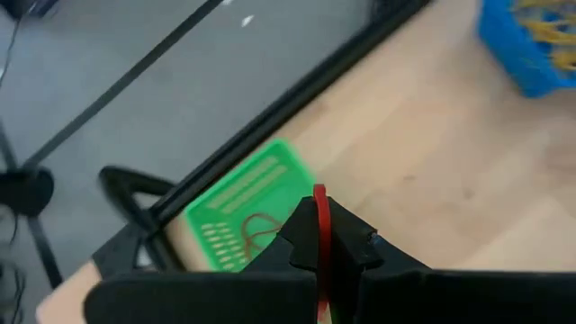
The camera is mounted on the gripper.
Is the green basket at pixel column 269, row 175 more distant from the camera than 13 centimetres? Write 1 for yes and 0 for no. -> 1
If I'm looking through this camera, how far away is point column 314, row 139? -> 30.1 centimetres.
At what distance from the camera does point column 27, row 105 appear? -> 163.6 centimetres.
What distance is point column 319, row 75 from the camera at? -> 29.4 centimetres.
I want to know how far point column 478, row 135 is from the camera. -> 26.5 centimetres.
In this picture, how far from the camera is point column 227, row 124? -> 128.6 centimetres.
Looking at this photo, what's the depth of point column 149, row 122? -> 139.3 centimetres.
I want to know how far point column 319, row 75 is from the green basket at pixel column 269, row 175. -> 11.4 centimetres.
